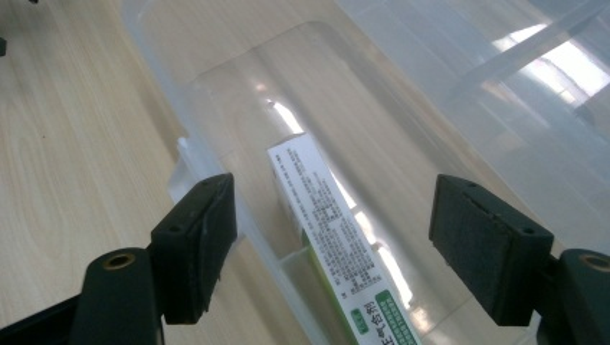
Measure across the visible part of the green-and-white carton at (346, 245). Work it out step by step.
Actual size: about 2.8 cm
Opposite edges: (318, 259), (365, 236)
Apparent size = sqrt((365 - 318)^2 + (259 - 236)^2) = 52 px
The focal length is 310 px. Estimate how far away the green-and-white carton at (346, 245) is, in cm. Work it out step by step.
Depth = focal length * actual size / apparent size = 310 * 2.8 / 52 = 16.7 cm
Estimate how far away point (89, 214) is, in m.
0.27
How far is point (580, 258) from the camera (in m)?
0.06
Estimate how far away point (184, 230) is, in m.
0.07
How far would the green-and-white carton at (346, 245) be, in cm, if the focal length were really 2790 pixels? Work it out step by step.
Depth = focal length * actual size / apparent size = 2790 * 2.8 / 52 = 150.2 cm
